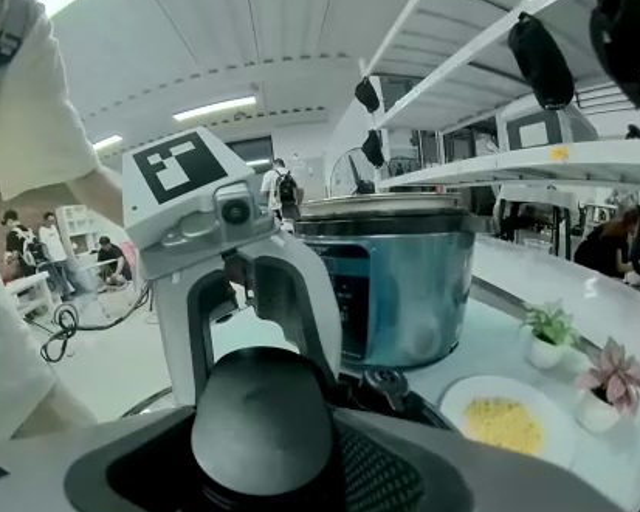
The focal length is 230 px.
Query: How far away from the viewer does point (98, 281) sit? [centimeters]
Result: The depth is 317.1 centimeters.
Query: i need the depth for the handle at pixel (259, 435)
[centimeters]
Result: Around 6.3 centimeters.
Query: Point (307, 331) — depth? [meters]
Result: I'd estimate 0.131 meters.
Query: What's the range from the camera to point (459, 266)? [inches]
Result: 10.1 inches.
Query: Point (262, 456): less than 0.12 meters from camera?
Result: yes
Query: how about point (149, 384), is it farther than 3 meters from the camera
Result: no
